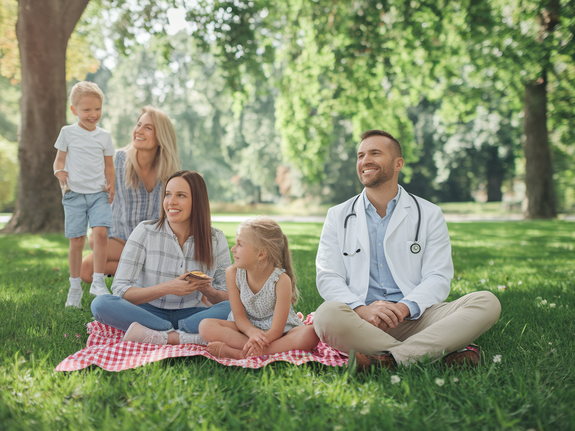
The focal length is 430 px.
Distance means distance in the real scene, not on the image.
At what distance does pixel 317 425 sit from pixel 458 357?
1243 millimetres

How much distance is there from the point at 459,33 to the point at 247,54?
17.4ft

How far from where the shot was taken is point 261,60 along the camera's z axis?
1274 centimetres

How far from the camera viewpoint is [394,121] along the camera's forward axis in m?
16.9

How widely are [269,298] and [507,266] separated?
5.24 m

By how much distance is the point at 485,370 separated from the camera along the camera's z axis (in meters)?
2.71

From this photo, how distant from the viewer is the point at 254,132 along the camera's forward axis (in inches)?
1397

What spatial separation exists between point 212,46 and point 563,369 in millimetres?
12434

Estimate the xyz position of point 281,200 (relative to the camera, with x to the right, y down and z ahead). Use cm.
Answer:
(-65, -149, 4309)

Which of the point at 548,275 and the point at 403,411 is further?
the point at 548,275

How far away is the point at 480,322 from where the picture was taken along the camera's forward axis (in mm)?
2826

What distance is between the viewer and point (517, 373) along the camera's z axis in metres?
2.57

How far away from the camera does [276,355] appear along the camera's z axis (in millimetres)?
2996

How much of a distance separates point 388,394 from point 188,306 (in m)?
1.99

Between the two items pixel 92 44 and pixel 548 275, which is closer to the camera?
pixel 548 275

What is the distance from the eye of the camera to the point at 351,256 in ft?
10.9

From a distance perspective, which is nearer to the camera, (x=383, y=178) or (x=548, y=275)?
(x=383, y=178)

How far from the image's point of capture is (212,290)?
3730mm

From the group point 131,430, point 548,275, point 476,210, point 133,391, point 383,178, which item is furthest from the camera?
point 476,210

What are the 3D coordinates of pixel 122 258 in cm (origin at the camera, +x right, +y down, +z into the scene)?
(-133, 35, 348)

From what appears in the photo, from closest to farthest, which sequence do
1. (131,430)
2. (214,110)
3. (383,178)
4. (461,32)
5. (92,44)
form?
1. (131,430)
2. (383,178)
3. (461,32)
4. (92,44)
5. (214,110)

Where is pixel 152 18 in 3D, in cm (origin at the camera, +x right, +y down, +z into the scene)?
(-398, -583, 1269)

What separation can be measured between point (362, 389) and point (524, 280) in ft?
14.2
